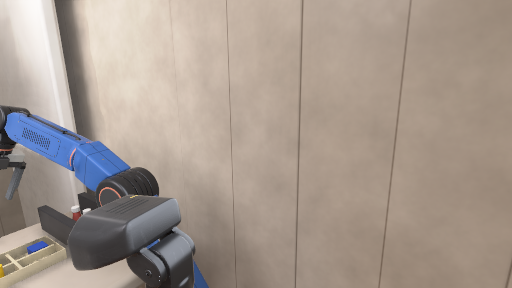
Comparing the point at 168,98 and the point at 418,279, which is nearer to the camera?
the point at 418,279

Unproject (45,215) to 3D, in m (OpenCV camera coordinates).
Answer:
(-0.752, 0.256, 1.020)

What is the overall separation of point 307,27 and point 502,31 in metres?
0.40

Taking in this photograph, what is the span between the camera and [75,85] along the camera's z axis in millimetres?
1462

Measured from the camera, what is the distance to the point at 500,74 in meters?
0.55

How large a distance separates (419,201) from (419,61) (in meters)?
0.32

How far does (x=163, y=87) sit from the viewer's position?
109.5 cm

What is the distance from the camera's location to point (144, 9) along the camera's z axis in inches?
41.78

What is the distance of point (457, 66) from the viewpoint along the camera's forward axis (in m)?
0.59

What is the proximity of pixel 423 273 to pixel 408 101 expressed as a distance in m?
0.43

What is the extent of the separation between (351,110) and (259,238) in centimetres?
54.1

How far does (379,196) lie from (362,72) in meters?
0.32

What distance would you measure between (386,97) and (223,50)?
506 millimetres

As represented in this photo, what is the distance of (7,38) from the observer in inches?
55.70

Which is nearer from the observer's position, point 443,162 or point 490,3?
point 490,3

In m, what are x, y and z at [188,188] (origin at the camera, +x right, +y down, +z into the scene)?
(-0.270, 0.178, 1.141)

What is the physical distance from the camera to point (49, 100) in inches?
51.29

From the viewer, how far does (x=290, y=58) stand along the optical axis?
784 millimetres

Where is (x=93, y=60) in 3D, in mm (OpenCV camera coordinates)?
(-753, -387, 1322)

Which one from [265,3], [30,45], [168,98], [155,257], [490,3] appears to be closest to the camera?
[155,257]

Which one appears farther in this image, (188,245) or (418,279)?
(418,279)

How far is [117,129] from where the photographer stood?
4.376 feet

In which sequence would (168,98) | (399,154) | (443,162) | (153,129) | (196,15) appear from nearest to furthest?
(443,162), (399,154), (196,15), (168,98), (153,129)
